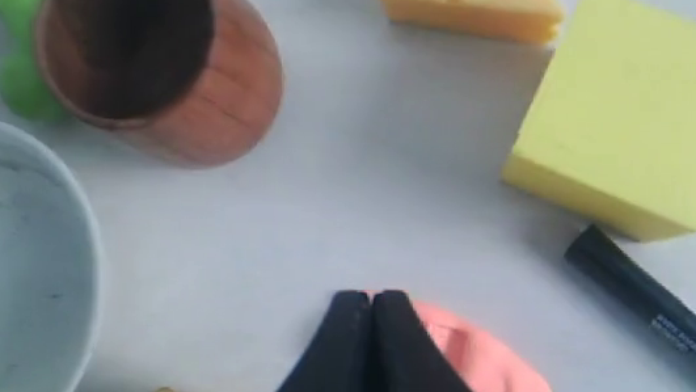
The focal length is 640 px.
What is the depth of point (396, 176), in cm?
27.3
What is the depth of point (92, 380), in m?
0.279
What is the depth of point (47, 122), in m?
0.294
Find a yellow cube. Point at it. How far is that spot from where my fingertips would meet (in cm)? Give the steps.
Where the fingertips would meet: pixel (373, 341), depth ≈ 12.0 cm
Yellow cube: pixel (631, 133), depth ≈ 20.3 cm
Ahead = object depth − fingertip depth = 20.3 − 12.0 = 8.3 cm
Right of the fingertips ≈ 8.2 cm
Down from the fingertips ≈ -4.2 cm
Straight-line distance = √(ahead² + right² + down²) = √(8.3² + 8.2² + (-4.2)²) = 12.4 cm
